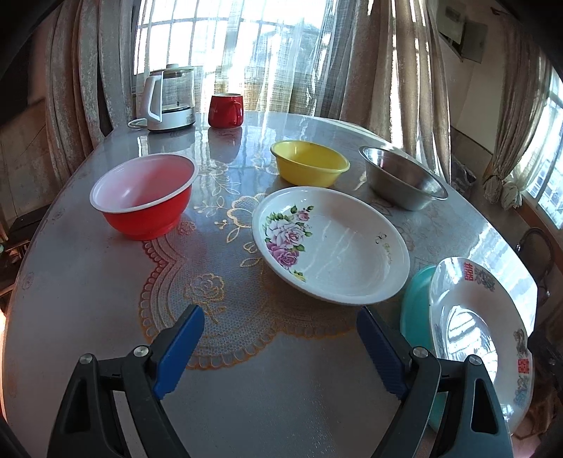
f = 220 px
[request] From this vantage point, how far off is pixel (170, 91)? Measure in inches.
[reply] About 14.6 in.
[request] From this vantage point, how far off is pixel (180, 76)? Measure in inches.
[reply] About 14.0 in.
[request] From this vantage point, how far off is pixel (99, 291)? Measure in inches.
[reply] About 5.2 in.
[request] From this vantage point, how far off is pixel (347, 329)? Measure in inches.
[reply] About 5.9 in.
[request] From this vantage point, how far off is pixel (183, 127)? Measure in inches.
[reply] About 17.2 in.
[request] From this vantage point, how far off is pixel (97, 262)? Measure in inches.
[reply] About 5.9 in.
